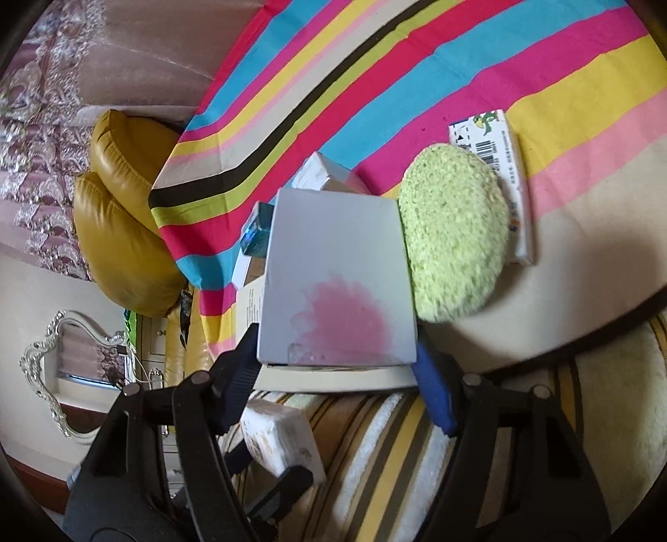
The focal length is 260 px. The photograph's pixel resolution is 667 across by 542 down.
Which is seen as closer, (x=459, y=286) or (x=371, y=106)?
(x=459, y=286)

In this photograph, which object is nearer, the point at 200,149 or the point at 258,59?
the point at 258,59

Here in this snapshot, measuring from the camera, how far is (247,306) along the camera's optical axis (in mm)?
184

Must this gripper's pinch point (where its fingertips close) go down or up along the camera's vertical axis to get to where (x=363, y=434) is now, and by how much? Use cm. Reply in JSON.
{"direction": "down", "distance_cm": 6.8}

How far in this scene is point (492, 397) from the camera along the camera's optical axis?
61mm

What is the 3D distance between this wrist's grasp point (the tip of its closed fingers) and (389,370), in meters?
0.044

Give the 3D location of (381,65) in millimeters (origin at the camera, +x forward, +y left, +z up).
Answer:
(211, -46, 206)

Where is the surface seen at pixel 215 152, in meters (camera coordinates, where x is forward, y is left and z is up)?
(0.452, 0.249, 0.220)

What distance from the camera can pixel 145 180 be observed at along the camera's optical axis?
1.270 ft

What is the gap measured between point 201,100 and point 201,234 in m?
0.365

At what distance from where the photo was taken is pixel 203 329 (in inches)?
15.48

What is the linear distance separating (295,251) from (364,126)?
0.520 feet

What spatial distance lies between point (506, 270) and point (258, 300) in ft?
0.502

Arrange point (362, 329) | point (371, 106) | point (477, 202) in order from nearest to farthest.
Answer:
point (477, 202) < point (362, 329) < point (371, 106)

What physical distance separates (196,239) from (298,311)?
384mm

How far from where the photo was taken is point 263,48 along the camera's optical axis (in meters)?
0.365

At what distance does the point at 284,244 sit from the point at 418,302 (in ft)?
0.204

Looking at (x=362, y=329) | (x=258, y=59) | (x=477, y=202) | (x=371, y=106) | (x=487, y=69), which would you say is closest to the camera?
(x=477, y=202)

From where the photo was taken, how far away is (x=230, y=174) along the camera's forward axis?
1.418 feet

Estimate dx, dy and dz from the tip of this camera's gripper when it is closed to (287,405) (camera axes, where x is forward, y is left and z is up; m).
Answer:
(0.079, 0.047, -0.098)

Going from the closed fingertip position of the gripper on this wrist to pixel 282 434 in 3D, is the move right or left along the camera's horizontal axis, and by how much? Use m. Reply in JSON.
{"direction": "left", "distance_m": 0.030}

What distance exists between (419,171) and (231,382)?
114mm

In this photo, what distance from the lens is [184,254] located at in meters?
0.371

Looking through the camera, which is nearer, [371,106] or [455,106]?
[455,106]

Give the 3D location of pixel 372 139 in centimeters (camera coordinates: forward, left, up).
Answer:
(19.5, -2.9, 10.0)

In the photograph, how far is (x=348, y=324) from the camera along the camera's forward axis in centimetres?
9.9

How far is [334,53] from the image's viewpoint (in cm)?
29.3
